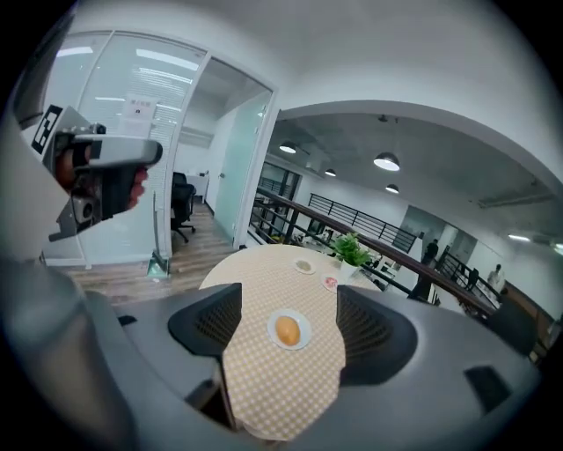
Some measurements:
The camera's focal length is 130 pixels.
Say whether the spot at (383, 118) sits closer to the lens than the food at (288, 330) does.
No
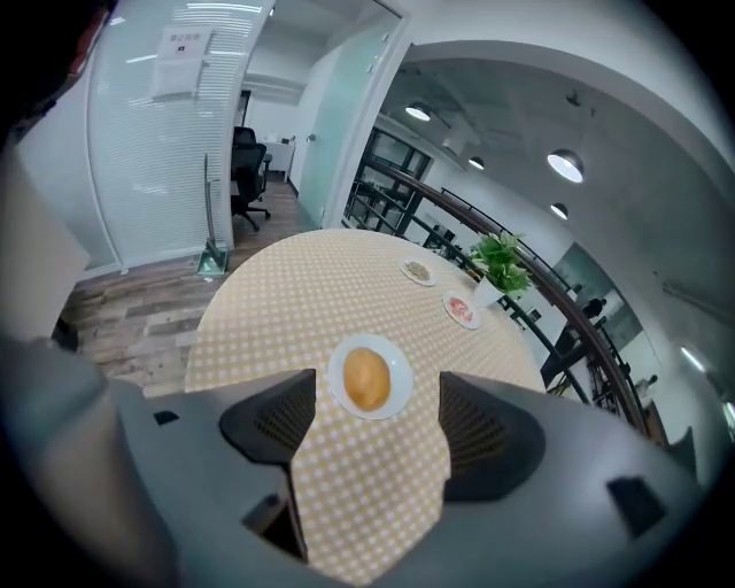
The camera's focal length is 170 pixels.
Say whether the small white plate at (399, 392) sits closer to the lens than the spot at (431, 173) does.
Yes
